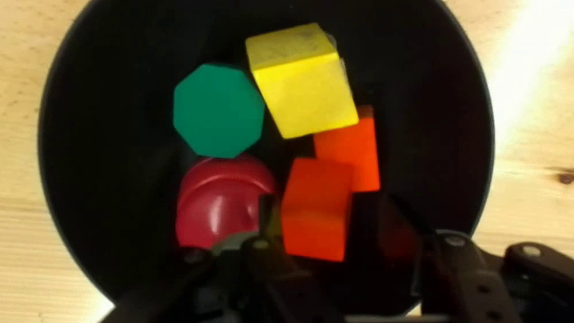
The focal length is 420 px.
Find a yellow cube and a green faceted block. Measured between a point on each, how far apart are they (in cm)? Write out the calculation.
Yellow cube: pixel (295, 64), depth ≈ 16.0 cm
Green faceted block: pixel (219, 102), depth ≈ 17.2 cm
Difference in the image plane ≈ 3.3 cm
Depth difference = 17.2 − 16.0 = 1.2 cm
Distance = √(difference in the image plane² + depth difference²) = √(3.3² + 1.2²) = 3.5 cm
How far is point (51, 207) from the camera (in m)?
0.160
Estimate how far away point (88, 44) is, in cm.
14.5
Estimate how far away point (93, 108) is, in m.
0.166
